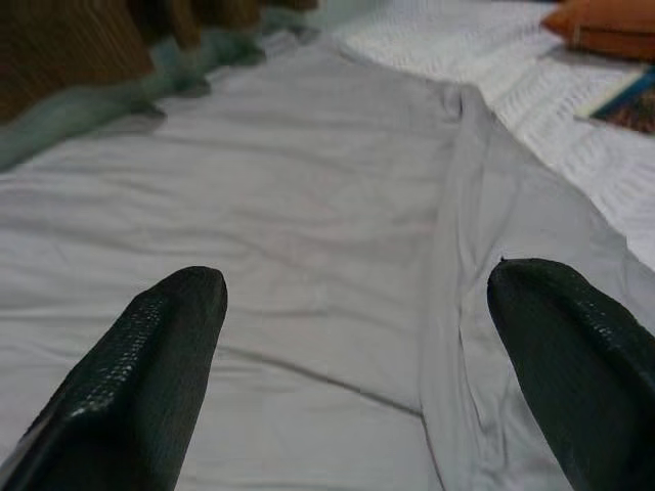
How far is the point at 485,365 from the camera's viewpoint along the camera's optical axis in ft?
0.99

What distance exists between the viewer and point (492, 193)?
425mm

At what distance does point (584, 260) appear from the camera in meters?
0.34

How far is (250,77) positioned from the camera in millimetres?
848

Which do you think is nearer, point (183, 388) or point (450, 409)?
point (183, 388)

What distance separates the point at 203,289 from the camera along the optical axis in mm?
89

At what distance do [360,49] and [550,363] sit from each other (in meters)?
0.94

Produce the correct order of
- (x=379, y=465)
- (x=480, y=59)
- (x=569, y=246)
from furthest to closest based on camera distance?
(x=480, y=59) > (x=569, y=246) > (x=379, y=465)

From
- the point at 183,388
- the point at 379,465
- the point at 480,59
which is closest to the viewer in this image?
the point at 183,388

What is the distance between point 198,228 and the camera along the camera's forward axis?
537 millimetres

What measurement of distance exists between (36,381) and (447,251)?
420 mm

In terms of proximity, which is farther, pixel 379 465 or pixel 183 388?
pixel 379 465

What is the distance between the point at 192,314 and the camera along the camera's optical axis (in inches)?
3.19

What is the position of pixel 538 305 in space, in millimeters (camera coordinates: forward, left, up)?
(80, -41, -12)

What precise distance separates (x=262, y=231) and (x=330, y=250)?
0.10 m

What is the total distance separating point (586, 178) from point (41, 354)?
2.102 ft

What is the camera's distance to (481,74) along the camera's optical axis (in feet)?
2.39

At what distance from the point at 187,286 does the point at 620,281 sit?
35.7 cm

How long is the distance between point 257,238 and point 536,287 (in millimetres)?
441

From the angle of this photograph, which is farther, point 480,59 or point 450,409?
point 480,59

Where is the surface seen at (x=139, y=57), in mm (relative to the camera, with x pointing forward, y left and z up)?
(683, 320, 314)

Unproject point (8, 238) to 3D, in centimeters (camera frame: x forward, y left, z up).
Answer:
(57.2, 45.2, 1.0)

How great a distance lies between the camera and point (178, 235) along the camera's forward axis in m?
0.53
